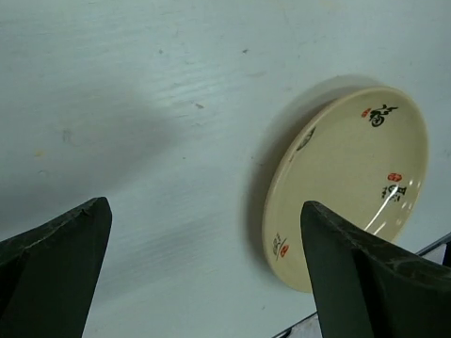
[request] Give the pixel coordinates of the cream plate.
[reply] x=351, y=181
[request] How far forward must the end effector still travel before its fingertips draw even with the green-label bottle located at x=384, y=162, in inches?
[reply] The camera can't see the green-label bottle from here.
